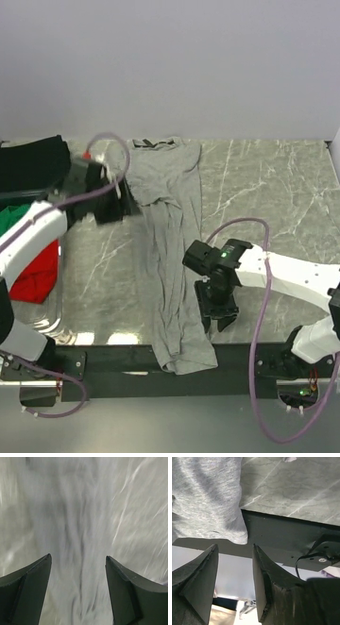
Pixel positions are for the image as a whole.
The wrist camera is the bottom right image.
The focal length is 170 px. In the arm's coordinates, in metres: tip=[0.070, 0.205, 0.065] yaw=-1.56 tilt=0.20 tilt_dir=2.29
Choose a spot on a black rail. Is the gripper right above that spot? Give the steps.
Black rail: at (303, 541)
Spot straight below the gripper: (242, 509)
Error right in the image: about 0.080 m
Error up in the image: about -0.068 m
Image right, in the arm's axes = (cos(yaw), sin(yaw)) = (cos(-1.56), sin(-1.56)) = (0.011, -1.000)
Image up, in the arm's axes = (-sin(yaw), cos(yaw)) = (1.000, 0.011)
Move = error right * image right + error up * image up = 0.080 * (0.011, -1.000) + (-0.068) * (1.000, 0.011) = (-0.067, -0.081) m
New position = tip + move = (0.070, 0.205) + (-0.067, -0.081) = (0.003, 0.124) m
Distance to move = sqrt((-0.067)^2 + (-0.081)^2) = 0.105 m
Lined up (within 0.02 m)? 0.105 >= 0.02, so no
